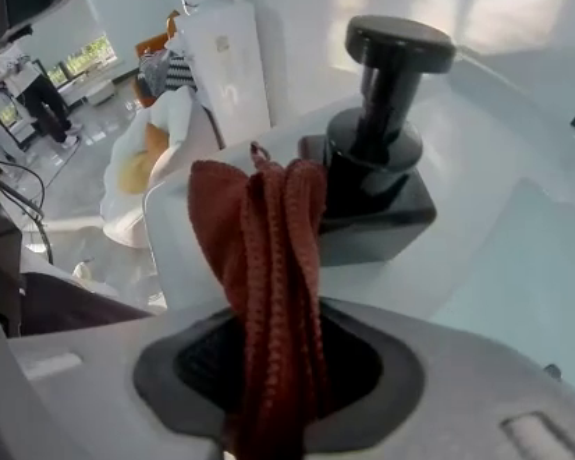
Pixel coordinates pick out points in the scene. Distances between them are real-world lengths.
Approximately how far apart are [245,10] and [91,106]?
318.0 cm

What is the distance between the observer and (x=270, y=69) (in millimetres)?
779

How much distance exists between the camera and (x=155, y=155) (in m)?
1.012

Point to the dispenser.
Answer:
(380, 156)

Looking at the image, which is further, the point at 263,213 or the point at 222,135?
the point at 222,135

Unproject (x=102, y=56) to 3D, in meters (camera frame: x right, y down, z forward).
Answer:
(-2.827, -2.501, 1.806)

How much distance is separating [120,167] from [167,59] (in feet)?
2.635

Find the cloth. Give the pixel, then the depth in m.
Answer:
(262, 261), 0.090 m

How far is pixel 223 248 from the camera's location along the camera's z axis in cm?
10.5

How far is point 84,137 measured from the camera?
1.655 m

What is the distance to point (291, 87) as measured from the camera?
2.440 feet

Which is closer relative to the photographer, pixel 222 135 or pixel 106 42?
pixel 222 135

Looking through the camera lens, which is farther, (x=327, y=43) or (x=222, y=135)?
(x=222, y=135)

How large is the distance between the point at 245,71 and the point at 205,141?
37.6 cm

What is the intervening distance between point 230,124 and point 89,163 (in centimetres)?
167.7

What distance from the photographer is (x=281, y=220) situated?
9.5 centimetres

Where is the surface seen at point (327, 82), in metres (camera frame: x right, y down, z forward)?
(0.137, -0.465, 0.566)

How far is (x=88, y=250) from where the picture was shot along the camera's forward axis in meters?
1.042

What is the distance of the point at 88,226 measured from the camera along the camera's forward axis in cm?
110.0
